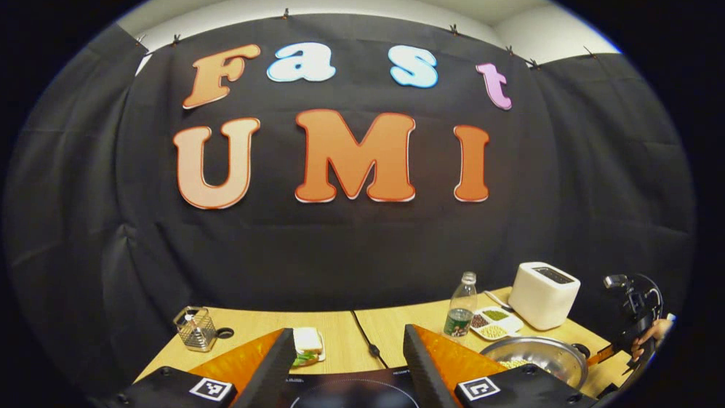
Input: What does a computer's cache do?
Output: It keeps frequently used data close at hand so it can be accessed faster.
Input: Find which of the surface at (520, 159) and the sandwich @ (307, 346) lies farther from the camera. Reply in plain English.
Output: The surface at (520, 159) is further away.
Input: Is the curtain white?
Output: No, it's black.
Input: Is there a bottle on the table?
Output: Yes, a clear one.
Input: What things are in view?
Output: There are large letters on a black curtain, a wooden table, a bottle, a metal bowl, a white appliance, a grater, a sandwich, a divided dish of food, a black cooktop and gripper fingers.
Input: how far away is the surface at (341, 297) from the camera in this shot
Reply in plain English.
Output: The depth is 64.1 centimetres.
